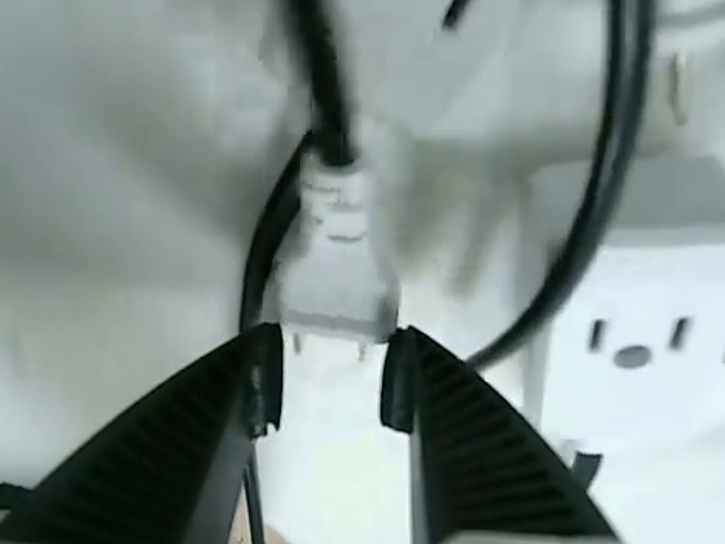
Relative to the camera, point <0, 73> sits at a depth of 109 millimetres.
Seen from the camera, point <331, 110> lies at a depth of 103 millimetres.
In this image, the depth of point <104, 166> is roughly 120 millimetres.
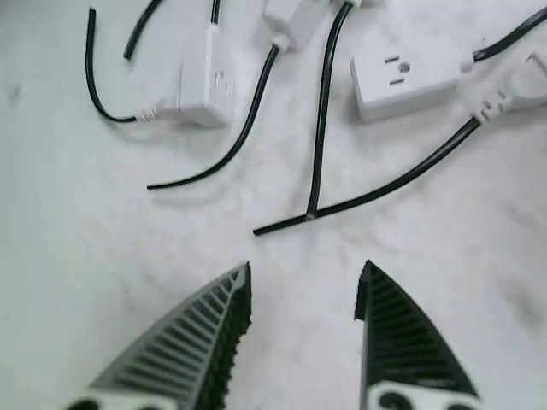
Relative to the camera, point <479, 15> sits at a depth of 191 millimetres.
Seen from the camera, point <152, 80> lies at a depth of 266 millimetres.
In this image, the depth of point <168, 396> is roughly 77 millimetres.
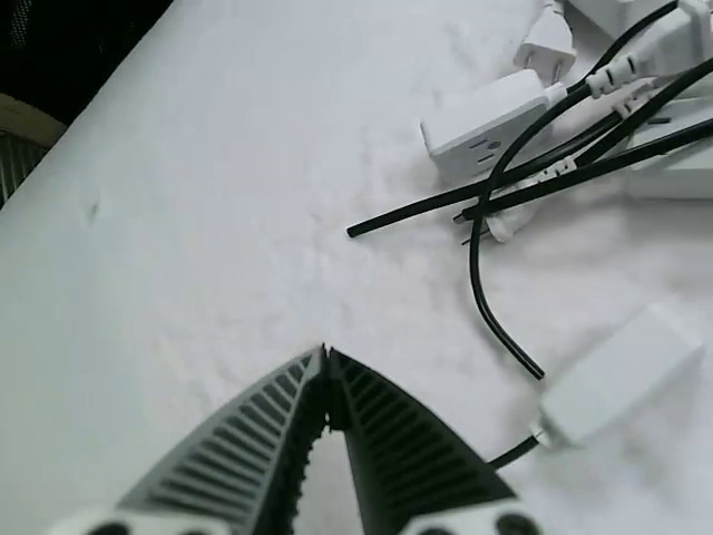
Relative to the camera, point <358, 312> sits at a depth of 244 millimetres.
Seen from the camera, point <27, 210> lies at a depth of 517 millimetres.
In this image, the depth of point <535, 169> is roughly 197 millimetres.
